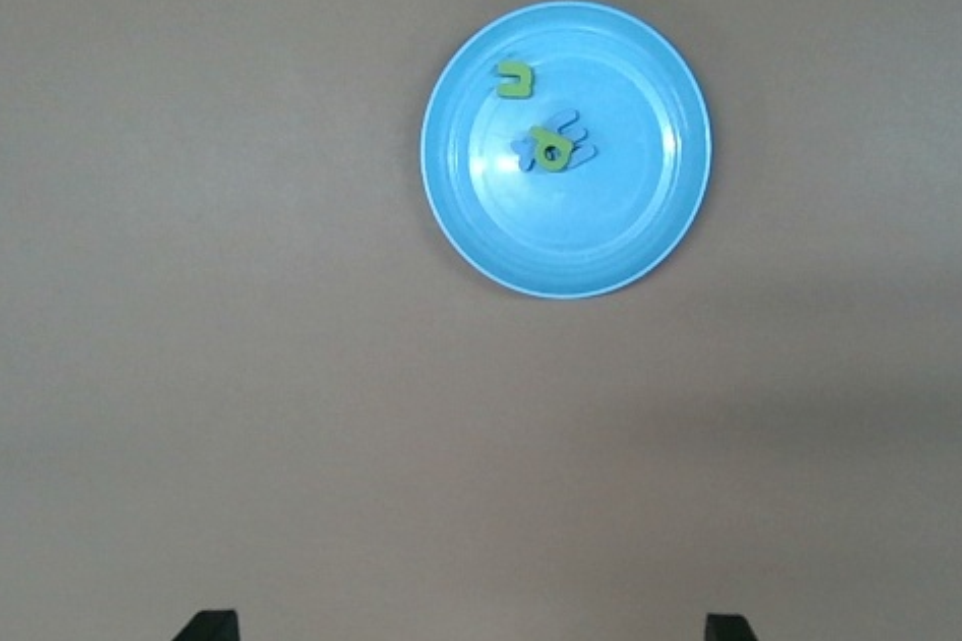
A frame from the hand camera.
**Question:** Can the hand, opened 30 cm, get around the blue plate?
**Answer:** Yes

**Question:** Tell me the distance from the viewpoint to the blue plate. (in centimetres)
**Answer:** 54.7 cm, roughly.

